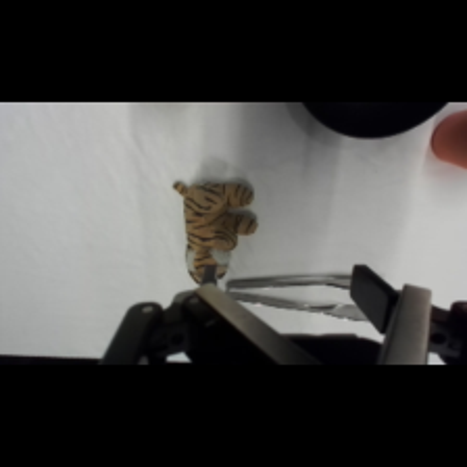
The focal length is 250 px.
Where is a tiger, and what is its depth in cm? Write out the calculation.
Position in the image: (213, 232)
Opposite edges: (188, 233), (256, 221)
Span in pixels = √((256 − 188)² + (233 − 221)²) = 69 px
Physical span ≈ 9.3 cm
Depth = focal length × physical span ÷ span in pixels = 250 × 9.3 ÷ 69 = 33.7 cm
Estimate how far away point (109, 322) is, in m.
0.436
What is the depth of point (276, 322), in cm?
41.8
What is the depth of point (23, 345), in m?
0.464
